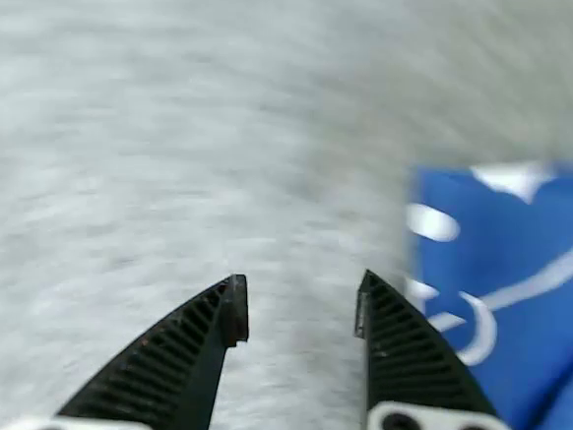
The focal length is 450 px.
Judge whether the blue shirt near x=512, y=280 lies more than 100 mm away from the camera. Answer yes or no.
Answer:
Yes
What is the depth value of the spot at pixel x=563, y=120, in millimetres? Answer in a sentence.
Answer:
It's roughly 155 mm from the lens.
distance from the spot at pixel x=142, y=67 to the blue shirt near x=512, y=280, in millimetres? Tell me briefly.
Answer:
~146 mm
How far does the spot at pixel x=142, y=67 lie from the point of view of this shot, in millimetres? Tell me briefly.
Answer:
Somewhere near 145 mm.
How far off is the spot at pixel x=261, y=2 from whoever took this picture, in millimetres? Tell me briefly.
Answer:
Estimated at 140 mm.
The spot at pixel x=288, y=20 is how far from the camera, in millimetres? Tell me briefly.
Answer:
142 mm.
How far is it from the spot at pixel x=239, y=38 over to the spot at pixel x=436, y=99, in millimetres? Tell me briefly.
Answer:
Estimated: 67 mm.
Tell me how far into the scene the spot at pixel x=485, y=177 sits, measured from the camera. (in millimetres) Answer in a sentence.
Answer:
The spot at pixel x=485, y=177 sits about 155 mm away.
